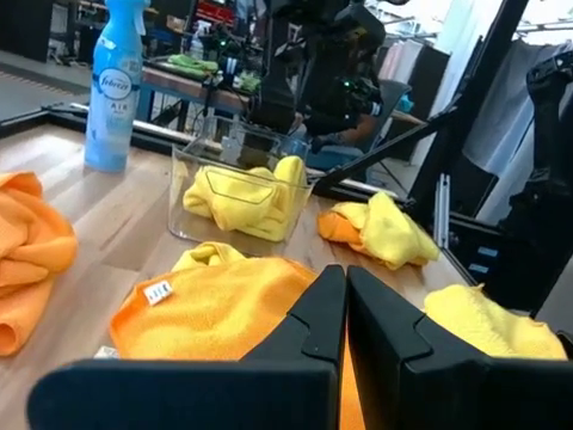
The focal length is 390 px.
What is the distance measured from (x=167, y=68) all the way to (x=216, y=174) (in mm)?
1470

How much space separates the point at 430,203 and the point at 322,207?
0.238 metres

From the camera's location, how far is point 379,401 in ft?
0.238

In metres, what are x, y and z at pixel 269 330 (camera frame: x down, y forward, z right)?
(0.085, 0.285, -0.012)

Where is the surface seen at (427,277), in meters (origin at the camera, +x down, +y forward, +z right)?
(0.095, 0.569, 0.214)

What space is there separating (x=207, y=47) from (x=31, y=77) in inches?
130.93

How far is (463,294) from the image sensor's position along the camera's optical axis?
1.293 feet

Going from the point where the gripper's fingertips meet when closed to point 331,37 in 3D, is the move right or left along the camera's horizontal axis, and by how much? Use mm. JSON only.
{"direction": "right", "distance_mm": 38}

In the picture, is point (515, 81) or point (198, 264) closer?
point (198, 264)

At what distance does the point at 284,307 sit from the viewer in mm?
312

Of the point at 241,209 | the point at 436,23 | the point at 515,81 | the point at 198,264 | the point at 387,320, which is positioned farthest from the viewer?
the point at 436,23

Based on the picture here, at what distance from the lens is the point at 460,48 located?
13.101ft

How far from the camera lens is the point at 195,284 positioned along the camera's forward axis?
1.113 ft

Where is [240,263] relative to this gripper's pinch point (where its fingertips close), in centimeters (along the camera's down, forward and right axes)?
(2.7, 26.9, -6.1)

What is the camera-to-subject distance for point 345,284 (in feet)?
0.296

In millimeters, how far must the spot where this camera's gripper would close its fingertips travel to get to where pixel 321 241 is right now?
476

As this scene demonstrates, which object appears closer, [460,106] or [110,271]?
[110,271]

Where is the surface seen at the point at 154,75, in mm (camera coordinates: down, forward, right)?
(-595, 1694, -561)

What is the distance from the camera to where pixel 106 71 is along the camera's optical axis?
0.534m

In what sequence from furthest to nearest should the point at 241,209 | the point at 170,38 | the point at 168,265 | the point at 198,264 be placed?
the point at 170,38 > the point at 241,209 > the point at 168,265 > the point at 198,264

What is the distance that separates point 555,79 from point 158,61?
5.171 feet

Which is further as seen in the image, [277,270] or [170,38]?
[170,38]

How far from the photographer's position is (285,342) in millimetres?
64

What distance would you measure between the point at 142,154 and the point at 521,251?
81.9 centimetres

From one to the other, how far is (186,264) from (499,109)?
360.3 cm

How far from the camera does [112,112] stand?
1.826ft

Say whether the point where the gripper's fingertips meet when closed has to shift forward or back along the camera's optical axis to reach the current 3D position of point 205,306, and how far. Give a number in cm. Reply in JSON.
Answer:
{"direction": "forward", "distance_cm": 20.8}
